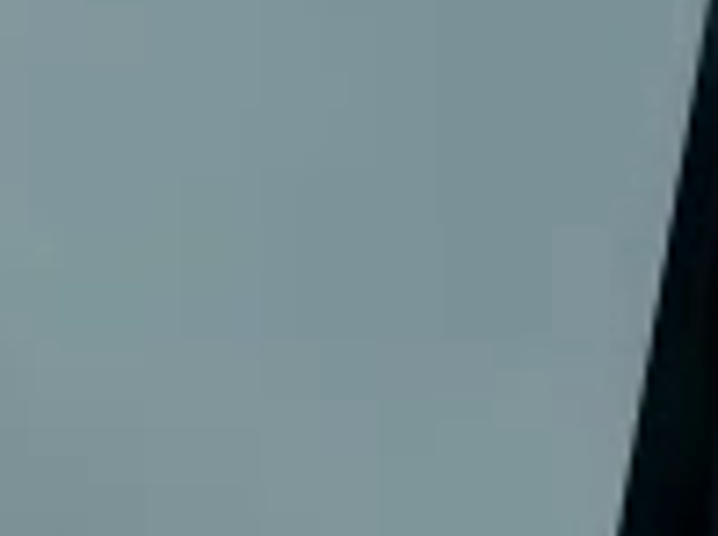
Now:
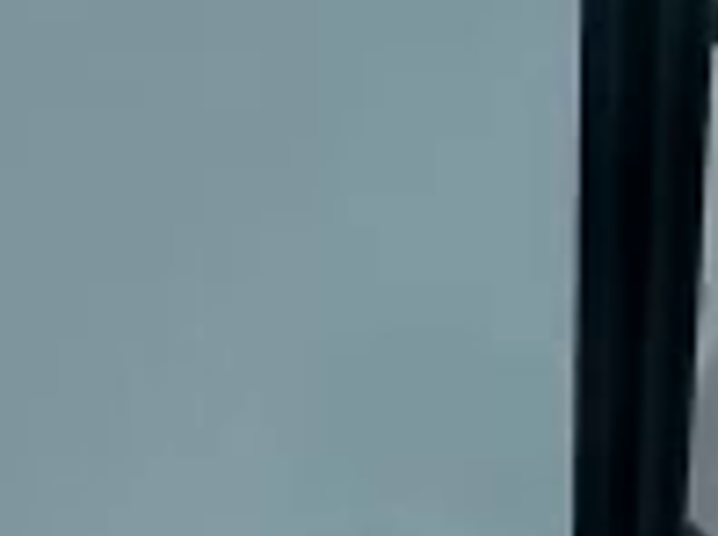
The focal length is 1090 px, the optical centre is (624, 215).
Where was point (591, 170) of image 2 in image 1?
[636, 525]
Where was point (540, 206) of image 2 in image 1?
out of view
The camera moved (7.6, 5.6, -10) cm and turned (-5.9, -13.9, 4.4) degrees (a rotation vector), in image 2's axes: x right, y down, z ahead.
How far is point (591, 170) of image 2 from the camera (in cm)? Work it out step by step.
In image 1: (636, 525)
Lens distortion: too large to triangulate
Estimated depth ≈ 33.8 cm
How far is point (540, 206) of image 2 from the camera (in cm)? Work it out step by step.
In image 1: out of view, so can't triangulate
Estimated depth ≈ 33.5 cm
